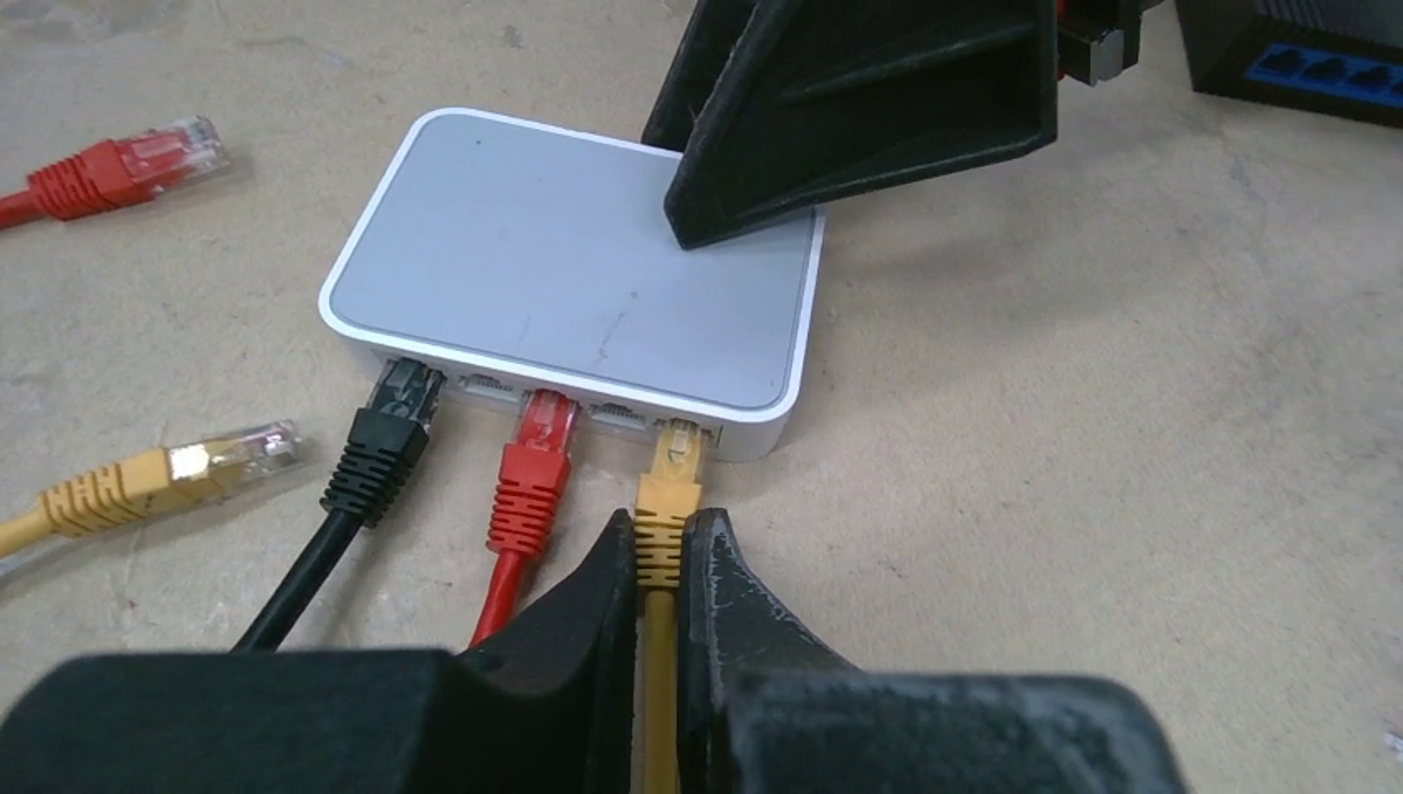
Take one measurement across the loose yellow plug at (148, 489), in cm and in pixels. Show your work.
True size ≈ 1.4 cm
Edge pixels: (139, 454), (156, 518)
Apparent size = sqrt((156 - 139)^2 + (518 - 454)^2) = 66 px
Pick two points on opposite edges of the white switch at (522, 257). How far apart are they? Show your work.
True size ≈ 10.2 cm
Edge pixels: (363, 213), (808, 337)
Apparent size = sqrt((808 - 363)^2 + (337 - 213)^2) = 462 px
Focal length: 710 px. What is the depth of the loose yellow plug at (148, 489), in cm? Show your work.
Distance = focal length * true size / apparent size = 710 * 1.4 / 66 = 15.1 cm
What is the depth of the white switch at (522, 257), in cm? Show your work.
Distance = focal length * true size / apparent size = 710 * 10.2 / 462 = 15.7 cm
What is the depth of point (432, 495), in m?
0.154
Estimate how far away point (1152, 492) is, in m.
0.171
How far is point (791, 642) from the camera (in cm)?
7.9
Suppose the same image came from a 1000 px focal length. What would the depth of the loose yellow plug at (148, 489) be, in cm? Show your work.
Distance = focal length * true size / apparent size = 1000 * 1.4 / 66 = 21.2 cm
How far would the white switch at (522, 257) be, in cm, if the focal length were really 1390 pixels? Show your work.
Distance = focal length * true size / apparent size = 1390 * 10.2 / 462 = 30.7 cm
